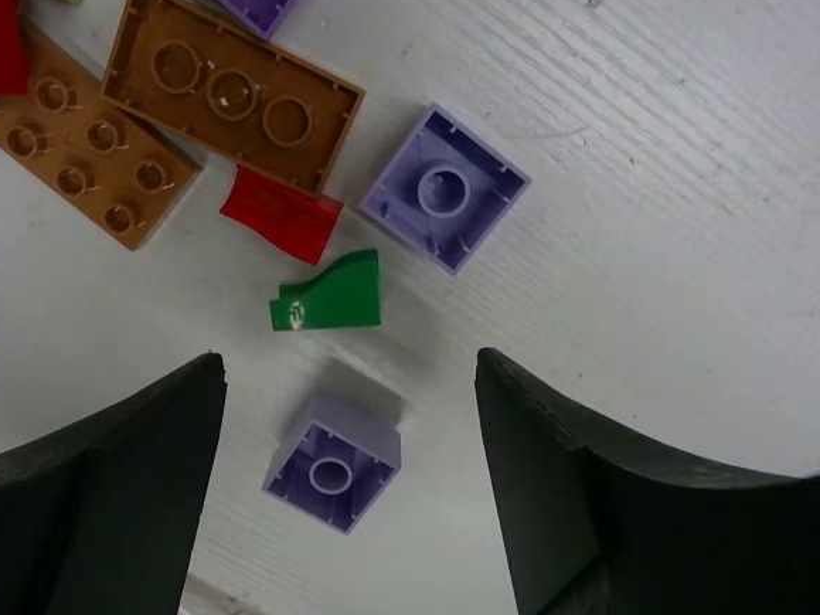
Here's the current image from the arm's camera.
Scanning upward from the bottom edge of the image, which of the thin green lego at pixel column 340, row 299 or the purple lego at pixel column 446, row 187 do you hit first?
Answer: the thin green lego
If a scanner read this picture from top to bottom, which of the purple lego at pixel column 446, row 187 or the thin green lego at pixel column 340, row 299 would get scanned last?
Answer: the thin green lego
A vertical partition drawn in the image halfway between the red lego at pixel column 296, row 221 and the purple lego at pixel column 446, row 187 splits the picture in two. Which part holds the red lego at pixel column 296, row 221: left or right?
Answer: left
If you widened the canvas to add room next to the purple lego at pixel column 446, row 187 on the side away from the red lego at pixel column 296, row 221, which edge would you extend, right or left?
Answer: right
